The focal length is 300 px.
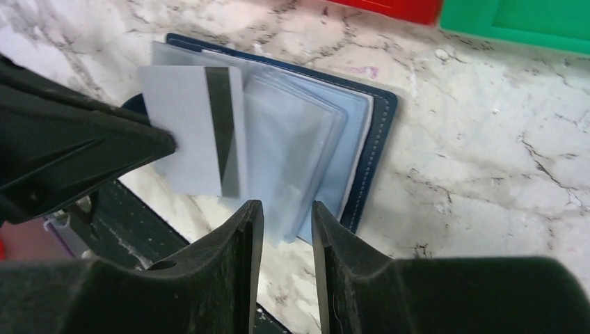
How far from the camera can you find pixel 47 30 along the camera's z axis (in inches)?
11.21

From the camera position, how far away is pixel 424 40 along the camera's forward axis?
134 mm

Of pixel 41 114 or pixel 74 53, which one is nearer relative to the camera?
pixel 41 114

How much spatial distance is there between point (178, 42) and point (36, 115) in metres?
0.10

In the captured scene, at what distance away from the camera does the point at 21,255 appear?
51.6cm

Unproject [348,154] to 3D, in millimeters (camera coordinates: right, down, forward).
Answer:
(28, -8, 162)

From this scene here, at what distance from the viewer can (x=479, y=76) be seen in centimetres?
12.8

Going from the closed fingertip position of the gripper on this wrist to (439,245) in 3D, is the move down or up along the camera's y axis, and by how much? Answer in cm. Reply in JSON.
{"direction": "down", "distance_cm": 2.1}

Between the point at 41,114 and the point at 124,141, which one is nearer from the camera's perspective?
the point at 41,114

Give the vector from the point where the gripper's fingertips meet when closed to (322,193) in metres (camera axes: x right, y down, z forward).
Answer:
(0.020, -0.005, 0.027)

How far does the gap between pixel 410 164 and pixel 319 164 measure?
0.155 ft

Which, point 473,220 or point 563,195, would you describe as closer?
point 563,195

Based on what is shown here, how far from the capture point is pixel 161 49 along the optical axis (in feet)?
0.69

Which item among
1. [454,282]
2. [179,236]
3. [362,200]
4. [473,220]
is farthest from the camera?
[179,236]

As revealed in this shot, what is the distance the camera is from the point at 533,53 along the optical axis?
0.12 meters

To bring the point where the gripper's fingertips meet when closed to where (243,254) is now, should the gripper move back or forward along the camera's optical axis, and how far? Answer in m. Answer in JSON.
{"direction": "back", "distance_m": 0.052}

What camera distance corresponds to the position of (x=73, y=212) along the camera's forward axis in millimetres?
355

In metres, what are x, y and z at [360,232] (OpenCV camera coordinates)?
(0.037, 0.037, 0.177)

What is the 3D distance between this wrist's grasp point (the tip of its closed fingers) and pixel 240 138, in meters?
0.06

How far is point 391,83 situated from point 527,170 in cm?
7.0

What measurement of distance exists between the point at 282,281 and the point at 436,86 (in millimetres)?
164

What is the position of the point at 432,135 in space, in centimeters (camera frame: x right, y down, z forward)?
(6.5, -1.6, 14.3)

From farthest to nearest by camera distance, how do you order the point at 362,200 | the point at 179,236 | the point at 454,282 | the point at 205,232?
the point at 179,236 → the point at 205,232 → the point at 362,200 → the point at 454,282

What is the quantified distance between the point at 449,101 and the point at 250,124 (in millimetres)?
107

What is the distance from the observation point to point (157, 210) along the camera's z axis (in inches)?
10.86

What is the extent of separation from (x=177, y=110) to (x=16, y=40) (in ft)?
0.98

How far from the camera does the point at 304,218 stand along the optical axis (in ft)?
0.61
